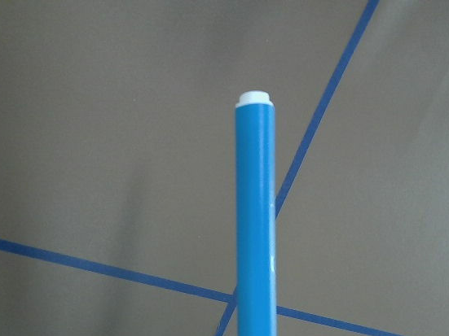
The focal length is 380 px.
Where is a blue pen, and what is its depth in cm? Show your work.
Pixel: (254, 107)
Edges: (237, 240), (274, 240)
Span in the image = 274 - 237 = 37 px
Actual span ≈ 1.3 cm
Distance = focal length · actual span / span in the image = 380 · 1.3 / 37 = 13.4 cm
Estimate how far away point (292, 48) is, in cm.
33.6
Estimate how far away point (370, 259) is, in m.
0.43
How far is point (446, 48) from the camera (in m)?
0.38
